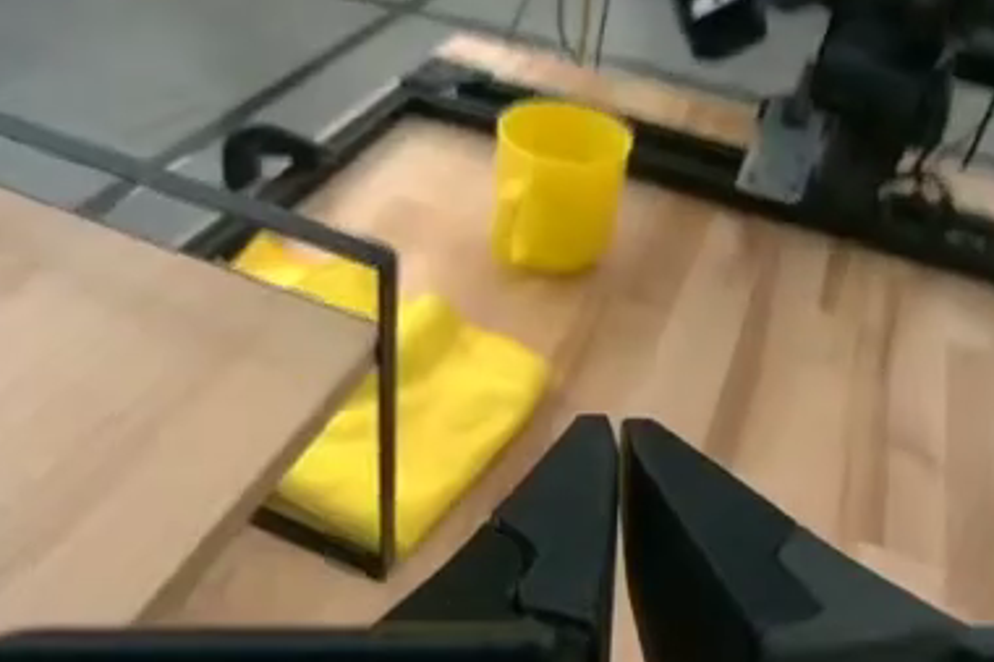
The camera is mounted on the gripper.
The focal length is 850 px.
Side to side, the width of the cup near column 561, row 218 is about 8.2 centimeters.
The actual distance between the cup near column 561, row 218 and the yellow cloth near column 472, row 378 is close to 12.6 centimeters.
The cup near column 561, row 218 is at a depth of 53.6 centimeters.
